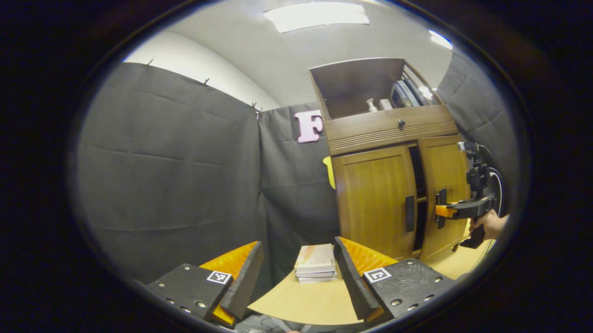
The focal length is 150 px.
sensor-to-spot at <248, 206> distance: 1012 millimeters.
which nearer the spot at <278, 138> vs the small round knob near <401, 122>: The small round knob near <401, 122>.
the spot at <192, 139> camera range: 727 millimeters.
